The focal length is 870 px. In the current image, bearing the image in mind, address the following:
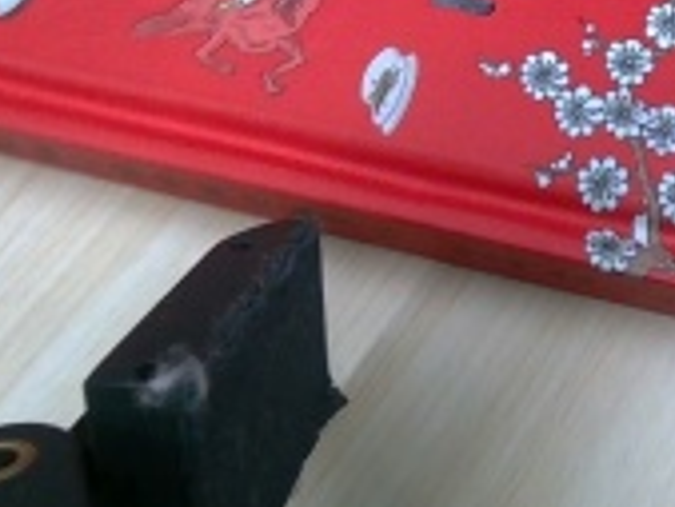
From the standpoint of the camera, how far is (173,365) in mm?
67

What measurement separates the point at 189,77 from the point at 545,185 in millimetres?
50

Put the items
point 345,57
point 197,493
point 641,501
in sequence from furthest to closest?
point 345,57, point 641,501, point 197,493

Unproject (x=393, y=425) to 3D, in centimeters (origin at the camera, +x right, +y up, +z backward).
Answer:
(0.7, -2.1, -11.0)

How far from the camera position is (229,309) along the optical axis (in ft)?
0.24

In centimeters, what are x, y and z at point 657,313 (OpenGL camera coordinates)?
(4.2, -0.8, -10.8)

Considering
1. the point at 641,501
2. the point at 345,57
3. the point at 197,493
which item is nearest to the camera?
the point at 197,493

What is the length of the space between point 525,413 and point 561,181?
0.098ft

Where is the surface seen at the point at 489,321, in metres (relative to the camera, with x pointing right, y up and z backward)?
(0.020, -0.009, -0.113)

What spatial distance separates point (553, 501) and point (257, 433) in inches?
1.72

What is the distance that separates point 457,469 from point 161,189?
5.6cm

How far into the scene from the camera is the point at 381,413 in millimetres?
111

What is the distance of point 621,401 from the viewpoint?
4.15 inches

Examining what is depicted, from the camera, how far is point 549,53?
0.380 ft

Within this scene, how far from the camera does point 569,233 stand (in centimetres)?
10.7

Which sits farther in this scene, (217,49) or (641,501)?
(217,49)

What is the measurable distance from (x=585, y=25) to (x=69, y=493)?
8.8 cm

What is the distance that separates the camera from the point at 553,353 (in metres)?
0.11

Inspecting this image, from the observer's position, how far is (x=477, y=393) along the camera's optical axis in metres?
0.11

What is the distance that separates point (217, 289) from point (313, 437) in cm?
2.7

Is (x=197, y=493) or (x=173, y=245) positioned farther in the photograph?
(x=173, y=245)

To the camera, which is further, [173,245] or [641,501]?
[173,245]

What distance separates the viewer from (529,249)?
0.11m
